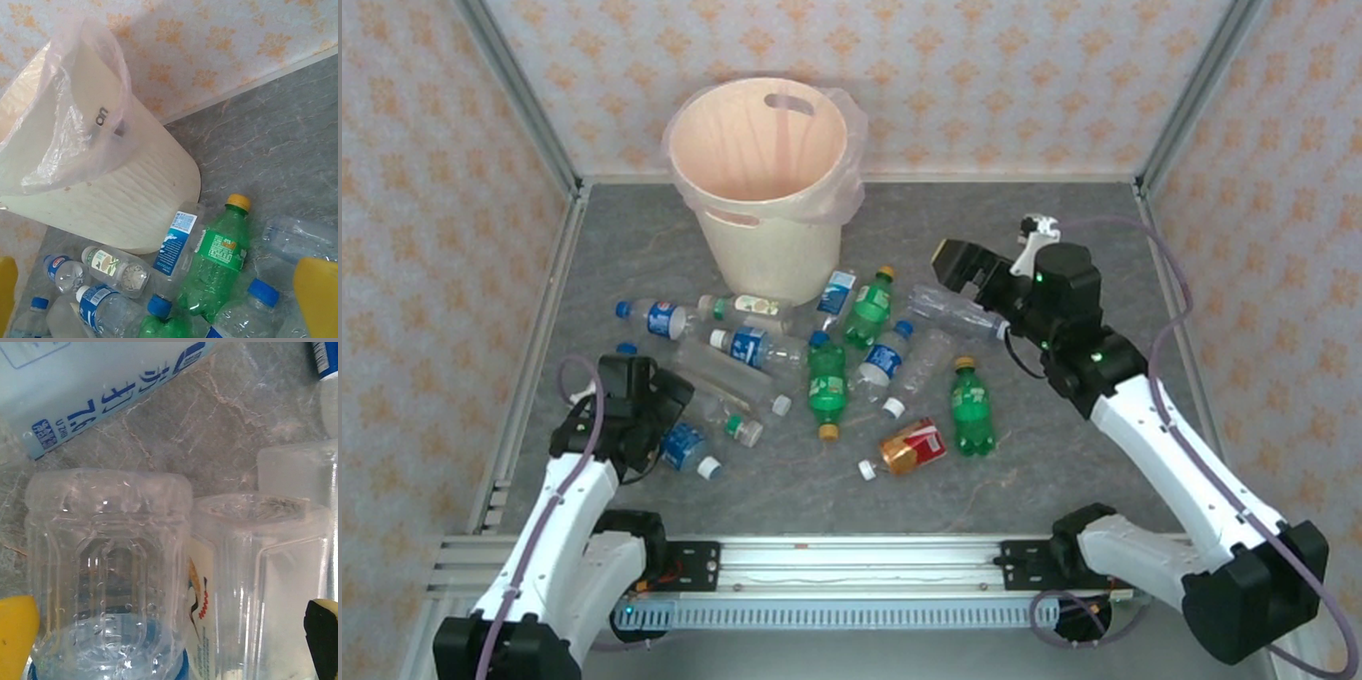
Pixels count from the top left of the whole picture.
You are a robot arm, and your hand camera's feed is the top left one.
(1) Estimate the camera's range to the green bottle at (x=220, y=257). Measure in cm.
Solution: Approximately 33 cm.
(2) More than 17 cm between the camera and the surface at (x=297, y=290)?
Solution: no
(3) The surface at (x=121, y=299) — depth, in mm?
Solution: Depth: 401 mm.
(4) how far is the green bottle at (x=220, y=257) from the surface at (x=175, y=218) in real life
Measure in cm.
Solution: It comes to 10 cm.
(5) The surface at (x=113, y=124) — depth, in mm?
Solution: Close to 300 mm.
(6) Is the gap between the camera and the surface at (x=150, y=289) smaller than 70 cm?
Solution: yes
